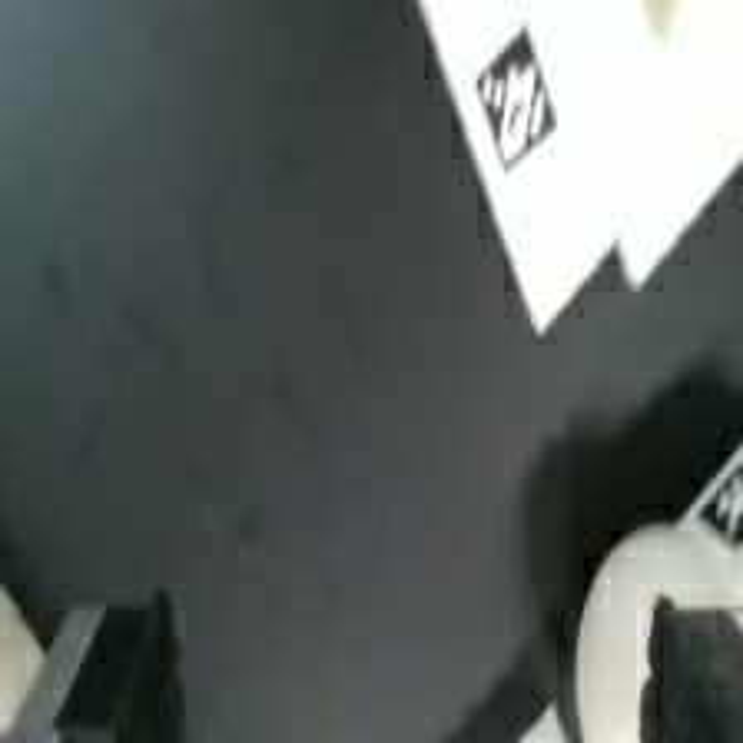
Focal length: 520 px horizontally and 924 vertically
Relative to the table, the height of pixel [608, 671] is 3.7 cm.
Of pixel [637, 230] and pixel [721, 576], pixel [637, 230] is higher.
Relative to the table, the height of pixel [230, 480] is 0.0 cm.
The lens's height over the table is 18.3 cm.
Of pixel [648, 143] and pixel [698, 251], pixel [648, 143] is higher.
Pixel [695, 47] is 6.7 cm above the table.
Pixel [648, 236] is 6.6 cm above the table.
